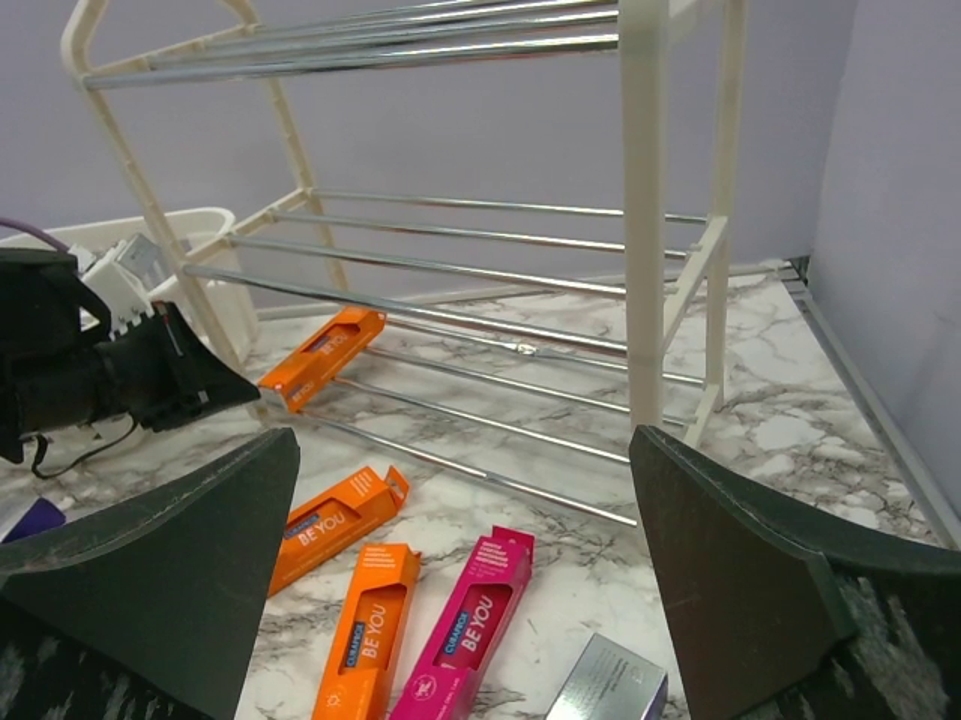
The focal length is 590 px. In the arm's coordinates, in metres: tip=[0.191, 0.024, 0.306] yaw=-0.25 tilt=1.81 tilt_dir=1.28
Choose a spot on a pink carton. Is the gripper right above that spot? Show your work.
Pink carton: pixel (442, 686)
Going straight down, the gripper lands: below the image
Offset right in the image ≈ -0.063 m
Offset up in the image ≈ 0.066 m
Image right, in the arm's axes = (cos(yaw), sin(yaw)) = (cos(-0.25), sin(-0.25)) = (0.969, -0.247)
Image up, in the arm's axes = (-sin(yaw), cos(yaw)) = (0.247, 0.969)
Move = offset right × image right + offset up × image up = -0.063 × (0.969, -0.247) + 0.066 × (0.247, 0.969) = (-0.045, 0.080) m
New position = tip + move = (0.191, 0.024) + (-0.045, 0.080) = (0.146, 0.104) m
Length of the move = √((-0.045)² + 0.080²) = 0.092 m
Lined up (within 0.02 m)? 0.092 ≥ 0.02, so no
